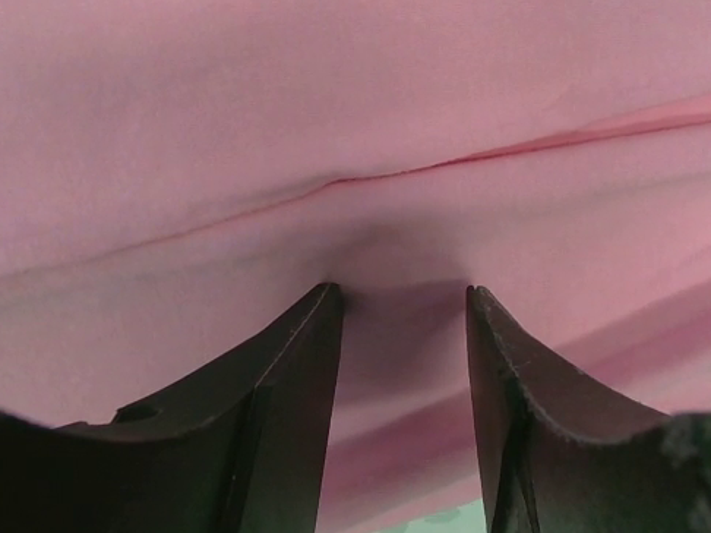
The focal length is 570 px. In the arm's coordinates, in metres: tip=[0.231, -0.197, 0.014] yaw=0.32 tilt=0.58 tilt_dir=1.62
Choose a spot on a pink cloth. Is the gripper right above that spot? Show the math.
Pink cloth: at (581, 82)
Going straight down, the gripper lands at: (399, 288)
Offset right in the image ≈ 0.048 m
Offset up in the image ≈ 0.054 m
Image right, in the arm's axes = (cos(yaw), sin(yaw)) = (cos(0.32), sin(0.32)) = (0.949, 0.315)
Image up, in the arm's axes = (-sin(yaw), cos(yaw)) = (-0.315, 0.949)
Move = offset right * image right + offset up * image up = 0.048 * (0.949, 0.315) + 0.054 * (-0.315, 0.949) = (0.029, 0.066) m
Target = tip + move = (0.231, -0.197) + (0.029, 0.066) = (0.260, -0.131) m
Distance to move = sqrt(0.029^2 + 0.066^2) = 0.072 m
Lined up (within 0.02 m)? 0.072 >= 0.02, so no
